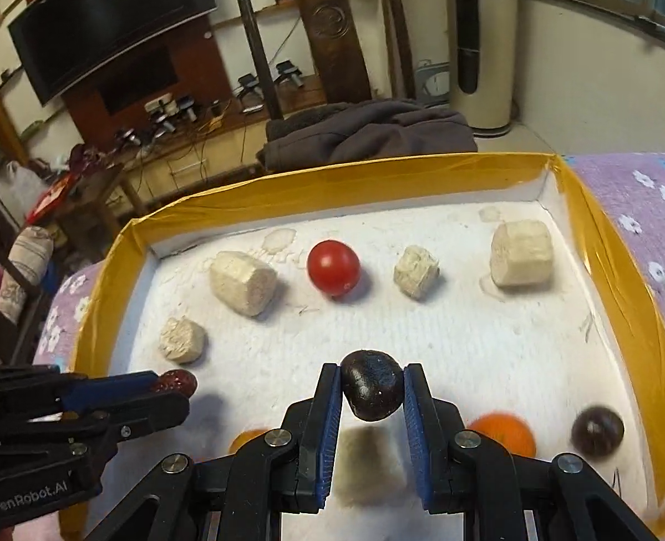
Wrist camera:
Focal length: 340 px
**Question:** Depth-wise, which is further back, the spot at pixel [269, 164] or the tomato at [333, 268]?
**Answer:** the spot at pixel [269, 164]

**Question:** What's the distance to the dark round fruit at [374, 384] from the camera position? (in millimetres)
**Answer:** 109mm

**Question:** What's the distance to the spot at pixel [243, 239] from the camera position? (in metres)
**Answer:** 0.240m

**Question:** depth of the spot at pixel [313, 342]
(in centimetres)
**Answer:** 18.2cm

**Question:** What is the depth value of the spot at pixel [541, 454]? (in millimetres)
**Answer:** 119mm

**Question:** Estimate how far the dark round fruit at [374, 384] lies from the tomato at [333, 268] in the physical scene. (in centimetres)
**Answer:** 8.2cm

